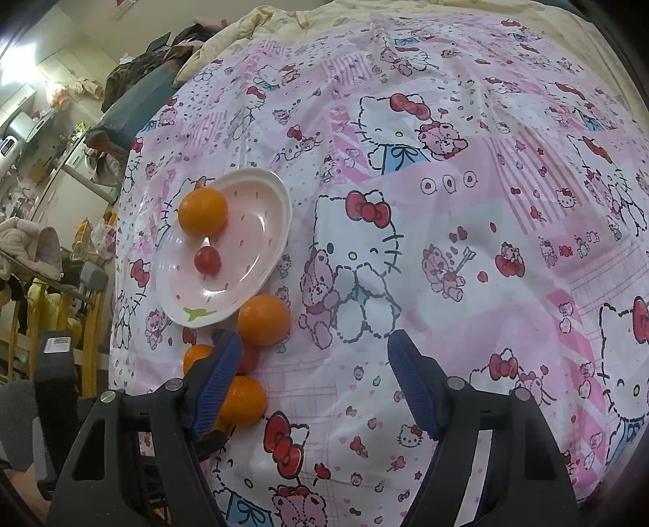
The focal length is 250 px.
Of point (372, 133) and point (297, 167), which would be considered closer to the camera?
point (372, 133)

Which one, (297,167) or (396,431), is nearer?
(396,431)

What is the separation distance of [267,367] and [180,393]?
140 millimetres

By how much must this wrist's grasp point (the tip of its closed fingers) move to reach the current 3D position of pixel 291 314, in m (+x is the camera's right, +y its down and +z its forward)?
(-0.021, 0.001, 0.079)

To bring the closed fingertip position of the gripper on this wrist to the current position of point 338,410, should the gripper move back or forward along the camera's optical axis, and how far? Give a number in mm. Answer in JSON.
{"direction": "forward", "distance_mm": 27}

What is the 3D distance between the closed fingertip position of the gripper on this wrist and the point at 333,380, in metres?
0.06

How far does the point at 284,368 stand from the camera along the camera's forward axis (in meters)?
0.19

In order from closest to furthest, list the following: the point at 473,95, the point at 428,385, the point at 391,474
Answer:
the point at 428,385
the point at 391,474
the point at 473,95

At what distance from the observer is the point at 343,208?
0.22 meters

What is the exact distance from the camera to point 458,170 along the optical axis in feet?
0.62

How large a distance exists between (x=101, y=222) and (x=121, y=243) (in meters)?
1.75

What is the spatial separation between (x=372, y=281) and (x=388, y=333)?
43 millimetres

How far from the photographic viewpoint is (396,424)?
0.421 feet

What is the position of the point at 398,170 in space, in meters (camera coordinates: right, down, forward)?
(0.081, -0.096, 0.218)

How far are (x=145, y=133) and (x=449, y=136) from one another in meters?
0.58

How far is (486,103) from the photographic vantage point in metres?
0.18

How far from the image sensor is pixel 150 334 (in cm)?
25.9

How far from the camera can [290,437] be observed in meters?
0.16

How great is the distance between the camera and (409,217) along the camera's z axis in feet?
0.65

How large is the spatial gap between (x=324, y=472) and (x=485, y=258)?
198mm

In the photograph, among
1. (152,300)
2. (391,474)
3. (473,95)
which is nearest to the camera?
(391,474)

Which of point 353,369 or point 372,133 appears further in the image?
point 372,133

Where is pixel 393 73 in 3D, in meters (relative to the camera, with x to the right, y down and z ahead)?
(0.113, -0.282, 0.263)

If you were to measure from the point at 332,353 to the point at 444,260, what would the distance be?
11.3 cm

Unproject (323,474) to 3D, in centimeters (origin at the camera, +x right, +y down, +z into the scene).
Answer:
(0.6, 13.8, 12.7)

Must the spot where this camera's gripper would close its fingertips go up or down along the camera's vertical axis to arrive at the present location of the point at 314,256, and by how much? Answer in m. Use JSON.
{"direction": "up", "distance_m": 0.048}

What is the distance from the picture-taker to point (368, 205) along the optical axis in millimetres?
217
